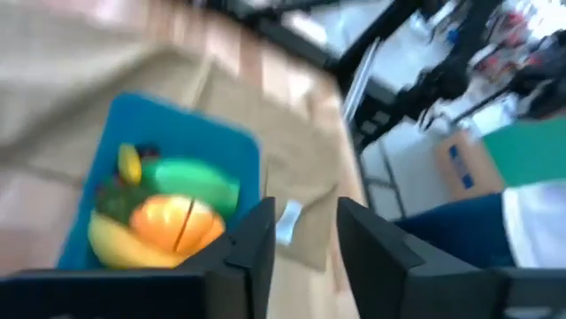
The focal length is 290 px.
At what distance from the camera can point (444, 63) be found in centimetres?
65.6

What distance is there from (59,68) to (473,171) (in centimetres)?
306.1

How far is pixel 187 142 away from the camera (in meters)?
0.268

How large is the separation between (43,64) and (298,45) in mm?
414

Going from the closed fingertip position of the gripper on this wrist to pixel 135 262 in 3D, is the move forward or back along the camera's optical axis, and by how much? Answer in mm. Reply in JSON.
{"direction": "forward", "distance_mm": 88}

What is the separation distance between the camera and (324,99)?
54.6 centimetres

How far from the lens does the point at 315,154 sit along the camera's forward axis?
433 mm

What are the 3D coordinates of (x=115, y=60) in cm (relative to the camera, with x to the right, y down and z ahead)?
(-18.4, -11.0, 30.9)

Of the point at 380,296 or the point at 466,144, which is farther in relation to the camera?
the point at 466,144

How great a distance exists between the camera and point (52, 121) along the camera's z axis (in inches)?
9.23

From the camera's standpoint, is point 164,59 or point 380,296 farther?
point 164,59

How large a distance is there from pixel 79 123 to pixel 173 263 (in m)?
0.158

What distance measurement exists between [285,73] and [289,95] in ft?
0.177

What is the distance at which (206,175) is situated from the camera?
253 millimetres

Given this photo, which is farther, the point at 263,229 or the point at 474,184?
the point at 474,184

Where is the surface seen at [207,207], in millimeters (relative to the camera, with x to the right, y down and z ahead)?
(-61, 36, 227)

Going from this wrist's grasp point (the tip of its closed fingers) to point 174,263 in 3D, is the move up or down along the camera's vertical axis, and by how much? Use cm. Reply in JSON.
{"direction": "down", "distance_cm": 5.5}

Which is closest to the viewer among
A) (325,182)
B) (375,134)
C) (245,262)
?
(245,262)

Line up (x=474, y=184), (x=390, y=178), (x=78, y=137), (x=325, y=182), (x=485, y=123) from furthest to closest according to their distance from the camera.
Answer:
(x=485, y=123) → (x=474, y=184) → (x=390, y=178) → (x=325, y=182) → (x=78, y=137)

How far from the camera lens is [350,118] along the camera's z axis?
0.562 meters

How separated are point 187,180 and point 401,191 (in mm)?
2327

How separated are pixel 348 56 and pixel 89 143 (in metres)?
0.486

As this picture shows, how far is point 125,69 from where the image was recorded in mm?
310

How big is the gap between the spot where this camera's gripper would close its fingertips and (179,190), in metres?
0.156

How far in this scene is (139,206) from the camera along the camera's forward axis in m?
0.213

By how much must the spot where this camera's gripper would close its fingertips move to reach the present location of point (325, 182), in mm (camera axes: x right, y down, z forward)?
(46, 10, 293)

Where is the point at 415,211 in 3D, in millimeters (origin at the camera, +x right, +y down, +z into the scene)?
(1046, 394, 2289)
